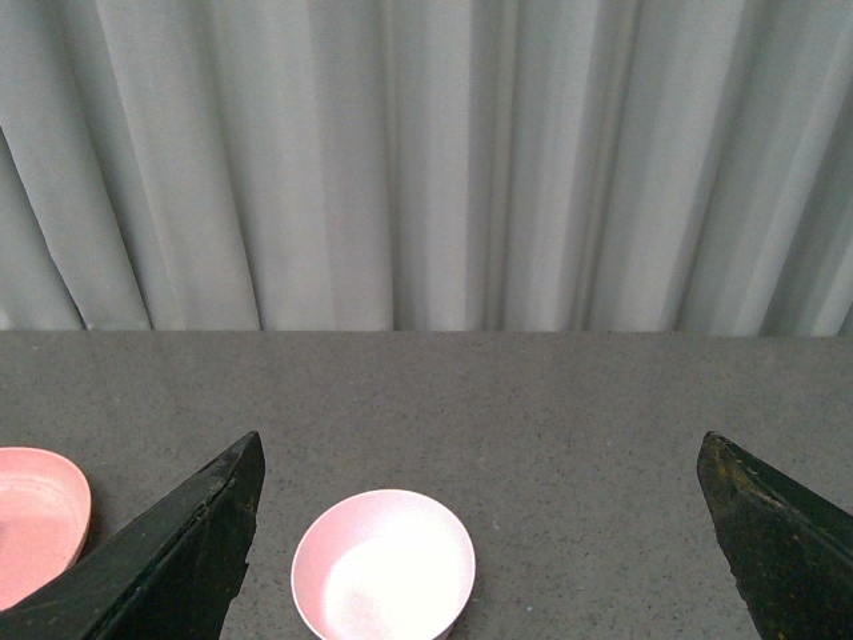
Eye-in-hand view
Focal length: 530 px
1. For alignment with the bowl near x=384, y=564, how should the TCP move sideways and vertically in the tool frame (m)?
left 0.041, then down 0.285
2. How far ahead of the fingertips, in the direction they point, is the bowl near x=384, y=564 (m)?
0.179
